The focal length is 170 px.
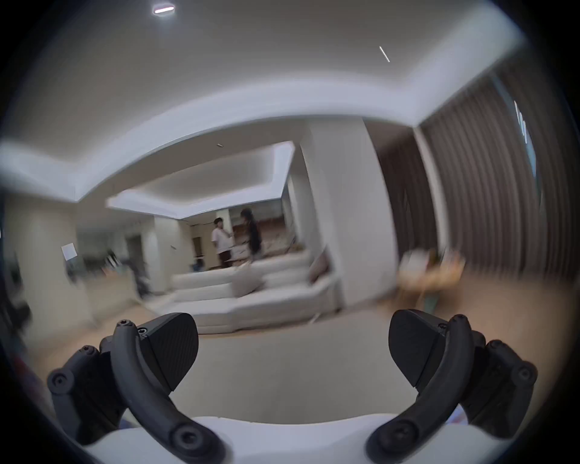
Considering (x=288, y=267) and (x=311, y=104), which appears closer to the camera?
(x=311, y=104)

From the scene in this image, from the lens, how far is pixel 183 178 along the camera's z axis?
122.72 inches

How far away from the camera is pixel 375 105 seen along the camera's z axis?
1726 millimetres

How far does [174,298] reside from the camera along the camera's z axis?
7.301ft

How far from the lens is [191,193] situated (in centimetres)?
413.0

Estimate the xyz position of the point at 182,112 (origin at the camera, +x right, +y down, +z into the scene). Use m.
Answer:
(-1.265, -1.413, 1.437)

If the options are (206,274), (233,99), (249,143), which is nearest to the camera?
(233,99)

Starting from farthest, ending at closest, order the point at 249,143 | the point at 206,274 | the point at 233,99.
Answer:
1. the point at 206,274
2. the point at 249,143
3. the point at 233,99

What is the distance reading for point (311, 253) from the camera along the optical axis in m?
2.585

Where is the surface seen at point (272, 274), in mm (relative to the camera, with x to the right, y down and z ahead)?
(-257, 627, 2476)

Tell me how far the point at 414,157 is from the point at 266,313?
361.3 cm

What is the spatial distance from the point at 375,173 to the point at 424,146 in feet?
4.921

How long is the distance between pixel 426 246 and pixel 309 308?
2.719m

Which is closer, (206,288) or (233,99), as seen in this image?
(233,99)

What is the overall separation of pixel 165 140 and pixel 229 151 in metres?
0.911

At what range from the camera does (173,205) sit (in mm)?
4495

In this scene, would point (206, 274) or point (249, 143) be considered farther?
point (206, 274)

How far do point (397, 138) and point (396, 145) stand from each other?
0.515 ft

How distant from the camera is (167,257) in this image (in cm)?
418.4

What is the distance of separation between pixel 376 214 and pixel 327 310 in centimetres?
129.4

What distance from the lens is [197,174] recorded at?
3.182 m

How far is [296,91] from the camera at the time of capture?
63.98 inches

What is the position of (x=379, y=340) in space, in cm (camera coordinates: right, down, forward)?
(46.3, 55.5, 69.1)
